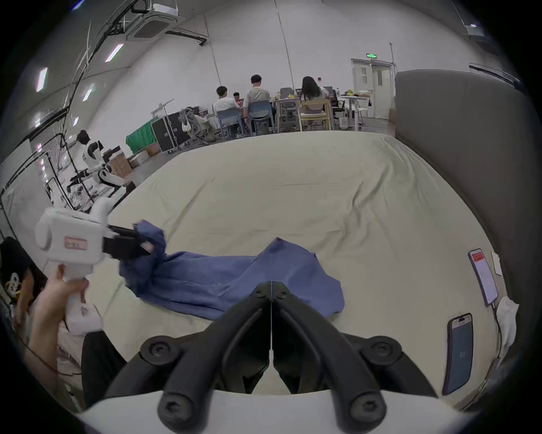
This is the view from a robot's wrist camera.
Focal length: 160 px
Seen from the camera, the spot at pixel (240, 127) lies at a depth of 320.8 centimetres.
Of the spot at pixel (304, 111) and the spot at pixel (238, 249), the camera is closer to the spot at pixel (238, 249).
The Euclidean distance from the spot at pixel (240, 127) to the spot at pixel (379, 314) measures 382.0 centimetres.
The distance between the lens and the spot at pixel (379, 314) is 20.1 centimetres.
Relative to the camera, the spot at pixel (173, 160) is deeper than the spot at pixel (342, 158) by 65.8 centimetres.
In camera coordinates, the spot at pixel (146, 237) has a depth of 25.8 centimetres.
